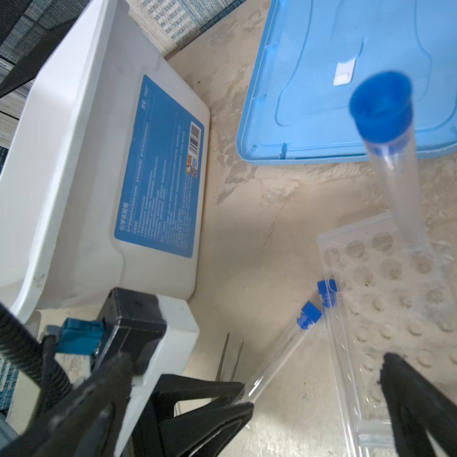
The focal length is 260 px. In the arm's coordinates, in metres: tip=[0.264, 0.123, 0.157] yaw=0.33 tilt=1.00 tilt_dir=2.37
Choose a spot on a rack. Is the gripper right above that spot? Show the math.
Rack: at (408, 316)
Where the gripper would land: (358, 352)
Offset right in the picture: about 0.040 m
Offset up in the picture: about 0.024 m
Picture right, in the arm's axes = (cos(yaw), sin(yaw)) = (cos(0.33), sin(0.33)) = (0.946, 0.324)
Picture up, in the arm's axes = (-sin(yaw), cos(yaw)) = (-0.324, 0.946)
Move = offset right * picture right + offset up * picture up = 0.040 * (0.946, 0.324) + 0.024 * (-0.324, 0.946) = (0.030, 0.036) m
Goal = tip + move = (0.264, 0.123) + (0.030, 0.036) = (0.294, 0.159) m
Length of the move = sqrt(0.030^2 + 0.036^2) = 0.047 m
Lined up (within 0.02 m)? 0.047 >= 0.02, so no
